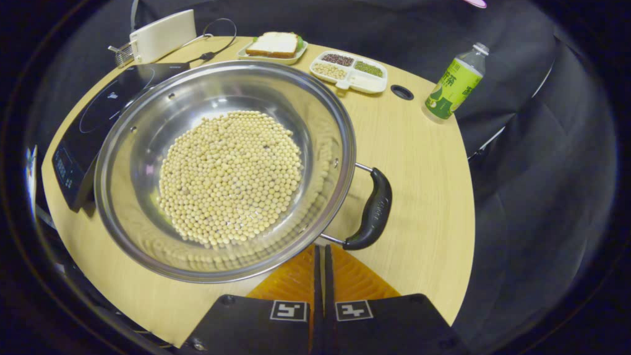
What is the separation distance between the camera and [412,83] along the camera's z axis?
40.9 centimetres

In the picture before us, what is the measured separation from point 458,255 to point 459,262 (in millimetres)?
12

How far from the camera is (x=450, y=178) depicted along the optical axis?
0.27 m

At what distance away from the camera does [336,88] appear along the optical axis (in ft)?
1.10

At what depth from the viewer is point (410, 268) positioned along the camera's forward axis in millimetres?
191

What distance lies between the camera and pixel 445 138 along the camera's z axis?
1.035 feet

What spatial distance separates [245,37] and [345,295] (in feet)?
2.32

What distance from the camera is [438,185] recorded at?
0.839ft

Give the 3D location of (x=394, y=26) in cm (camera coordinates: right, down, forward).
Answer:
(23.9, -52.0, 40.2)

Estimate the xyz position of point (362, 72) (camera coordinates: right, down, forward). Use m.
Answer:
(0.099, -0.249, 0.358)

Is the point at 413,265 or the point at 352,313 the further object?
the point at 413,265

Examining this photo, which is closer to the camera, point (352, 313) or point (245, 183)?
point (352, 313)

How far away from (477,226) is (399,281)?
2.289 feet

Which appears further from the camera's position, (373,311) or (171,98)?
(171,98)

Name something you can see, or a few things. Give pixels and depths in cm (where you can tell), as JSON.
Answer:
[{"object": "divided tray", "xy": [349, 71], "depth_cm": 35.7}, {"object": "green bottle", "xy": [453, 82], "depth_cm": 24.7}, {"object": "pot", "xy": [225, 169]}, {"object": "sandwich plate", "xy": [272, 47], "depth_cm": 34.5}]

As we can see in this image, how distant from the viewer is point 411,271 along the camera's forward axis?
0.621 ft

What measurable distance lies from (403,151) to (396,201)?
0.318 ft

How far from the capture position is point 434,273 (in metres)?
0.19
